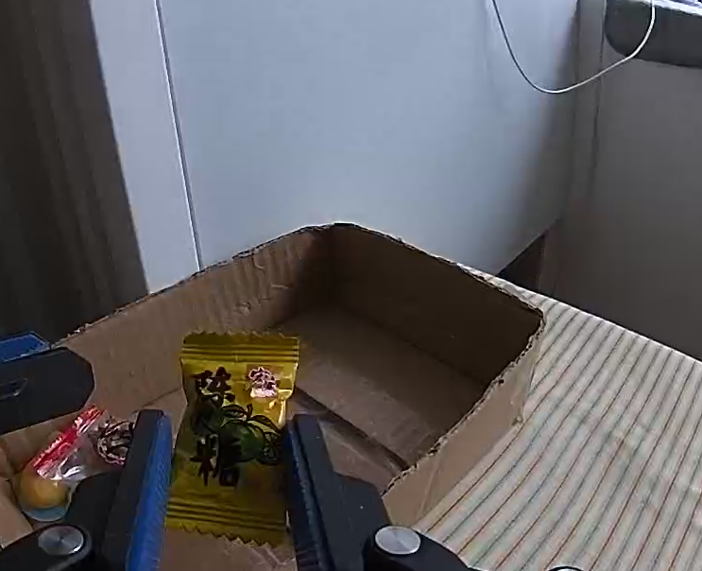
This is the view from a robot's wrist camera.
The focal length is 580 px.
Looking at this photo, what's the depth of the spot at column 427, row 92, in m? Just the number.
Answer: 0.463
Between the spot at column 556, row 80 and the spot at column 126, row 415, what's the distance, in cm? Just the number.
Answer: 62.2
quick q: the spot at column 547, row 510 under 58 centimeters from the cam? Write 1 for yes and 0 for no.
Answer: 1
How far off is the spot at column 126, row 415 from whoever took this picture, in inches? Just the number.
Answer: 12.0
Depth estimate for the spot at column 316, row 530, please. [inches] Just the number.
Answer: 3.4
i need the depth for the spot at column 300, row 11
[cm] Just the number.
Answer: 32.9
